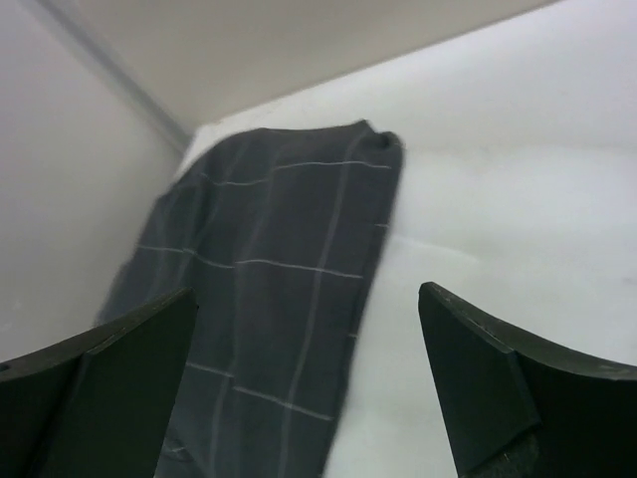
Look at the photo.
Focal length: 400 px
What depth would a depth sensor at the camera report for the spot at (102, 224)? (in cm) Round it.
~73 cm

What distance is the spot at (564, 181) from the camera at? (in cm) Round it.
~35 cm

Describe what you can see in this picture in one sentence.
A dark grey cloth with a grid of pale lines lies on a white surface beside pale walls, with the two dark fingers of my gripper in the foreground.

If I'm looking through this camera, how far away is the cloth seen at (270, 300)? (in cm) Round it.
~33 cm

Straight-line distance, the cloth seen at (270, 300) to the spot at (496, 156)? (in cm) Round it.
~27 cm

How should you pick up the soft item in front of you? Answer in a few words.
Pinch a fold or edge and lift.

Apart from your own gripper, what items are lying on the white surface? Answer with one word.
Cloth

